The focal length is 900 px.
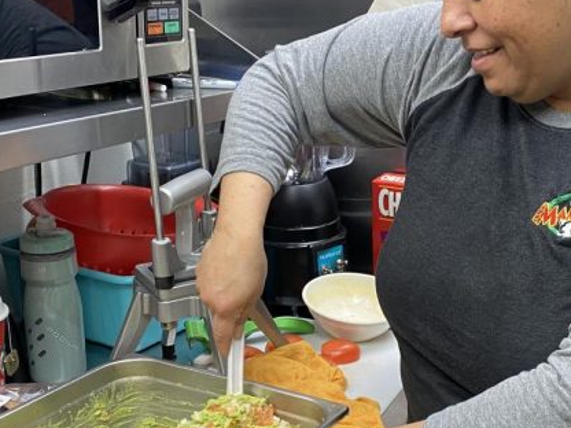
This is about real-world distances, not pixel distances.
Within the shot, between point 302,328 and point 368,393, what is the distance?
283 mm

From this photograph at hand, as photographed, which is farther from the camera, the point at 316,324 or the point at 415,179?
the point at 316,324

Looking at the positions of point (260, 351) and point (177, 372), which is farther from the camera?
point (260, 351)

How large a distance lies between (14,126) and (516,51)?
0.63 m

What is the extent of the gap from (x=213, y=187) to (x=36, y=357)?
40cm

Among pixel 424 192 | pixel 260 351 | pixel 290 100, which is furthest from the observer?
pixel 260 351

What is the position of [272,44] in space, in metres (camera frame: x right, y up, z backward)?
(-0.03, 0.39, -2.10)

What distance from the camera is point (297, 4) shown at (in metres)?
2.07

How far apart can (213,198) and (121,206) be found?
0.59 ft

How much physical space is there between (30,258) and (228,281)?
378mm

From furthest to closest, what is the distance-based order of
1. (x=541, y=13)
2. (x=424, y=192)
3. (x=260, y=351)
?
(x=260, y=351) > (x=424, y=192) > (x=541, y=13)

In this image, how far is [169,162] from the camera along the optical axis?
1912 mm

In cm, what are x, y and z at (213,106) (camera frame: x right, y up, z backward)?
(-12, 18, -149)

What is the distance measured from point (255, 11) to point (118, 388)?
3.43 feet

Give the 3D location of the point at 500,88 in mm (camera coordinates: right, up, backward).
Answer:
(246, 144, -1016)

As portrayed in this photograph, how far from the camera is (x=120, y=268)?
1.60 metres

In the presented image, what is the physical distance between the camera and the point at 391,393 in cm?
154

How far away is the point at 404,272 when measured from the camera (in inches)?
44.4

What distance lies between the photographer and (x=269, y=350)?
1.60 metres

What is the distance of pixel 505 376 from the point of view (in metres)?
1.04

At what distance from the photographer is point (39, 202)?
158 cm

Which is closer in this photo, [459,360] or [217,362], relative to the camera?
[459,360]

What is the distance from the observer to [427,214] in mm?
1122
